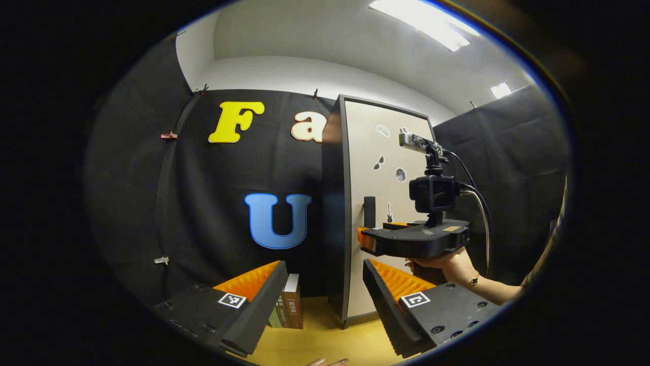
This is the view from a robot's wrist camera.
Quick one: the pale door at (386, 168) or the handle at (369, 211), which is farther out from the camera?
The pale door.

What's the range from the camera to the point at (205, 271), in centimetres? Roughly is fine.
54 centimetres.

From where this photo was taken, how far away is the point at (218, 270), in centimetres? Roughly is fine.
57 centimetres.

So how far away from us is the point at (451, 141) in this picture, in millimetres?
1052 millimetres.

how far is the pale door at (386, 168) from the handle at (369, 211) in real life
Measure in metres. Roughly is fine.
0.16 metres.

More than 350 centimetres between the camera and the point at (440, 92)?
No.

